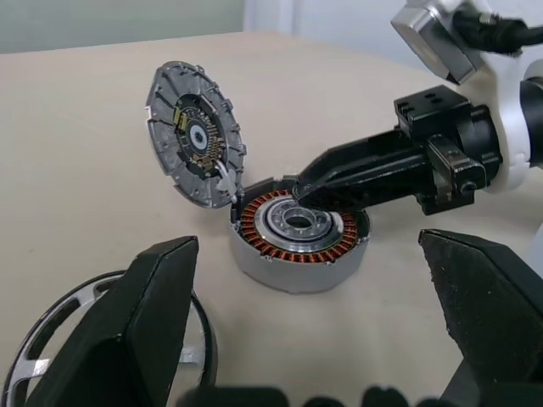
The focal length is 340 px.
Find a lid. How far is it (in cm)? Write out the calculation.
Pixel: (193, 126)
Opposite edges: (170, 62), (221, 207)
Size in the image = √((221 - 170)² + (207 - 62)²) = 154 px
True size ≈ 8.4 cm
Distance = focal length · true size / size in the image = 340 · 8.4 / 154 = 18.5 cm
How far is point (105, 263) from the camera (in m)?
0.19
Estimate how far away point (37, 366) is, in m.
0.12
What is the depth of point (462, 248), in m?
0.08
